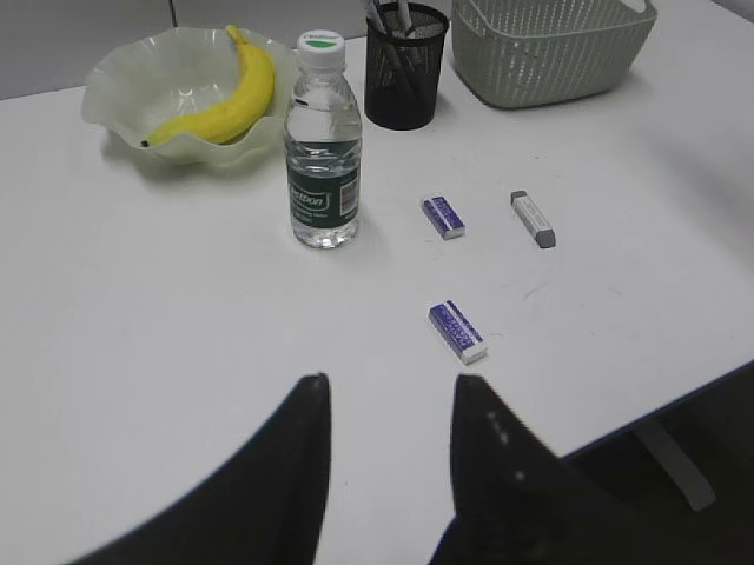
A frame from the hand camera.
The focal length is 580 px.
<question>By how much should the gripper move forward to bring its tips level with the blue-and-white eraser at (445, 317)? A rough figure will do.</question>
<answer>0.29 m</answer>
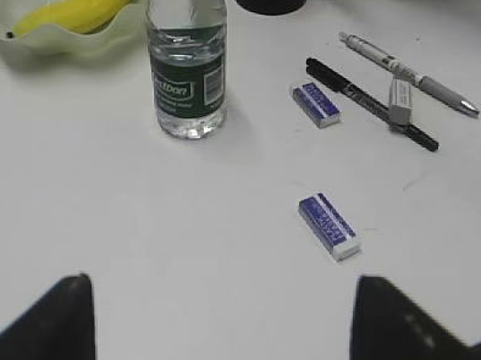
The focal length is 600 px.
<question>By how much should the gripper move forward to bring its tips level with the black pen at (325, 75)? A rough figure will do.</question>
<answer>0.42 m</answer>
